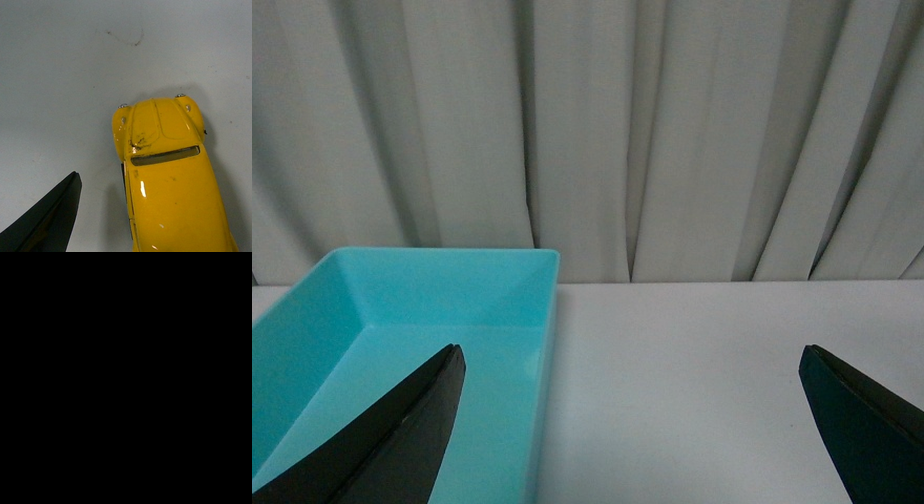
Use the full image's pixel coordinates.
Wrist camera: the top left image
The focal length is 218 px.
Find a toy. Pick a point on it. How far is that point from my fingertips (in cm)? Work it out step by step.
Where the fingertips would meet: at (158, 173), depth ≈ 10.0 cm
Toy: at (171, 176), depth ≈ 9.2 cm
Forward = object depth - fingertip depth = 9.2 - 10.0 = -0.8 cm
Right of the fingertips ≈ 0.5 cm
Down from the fingertips ≈ -0.1 cm
Distance = √(forward² + right² + down²) = √((-0.8)² + 0.5² + (-0.1)²) = 0.9 cm
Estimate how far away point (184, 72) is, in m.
0.154
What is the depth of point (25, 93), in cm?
14.0
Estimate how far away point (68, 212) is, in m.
0.085
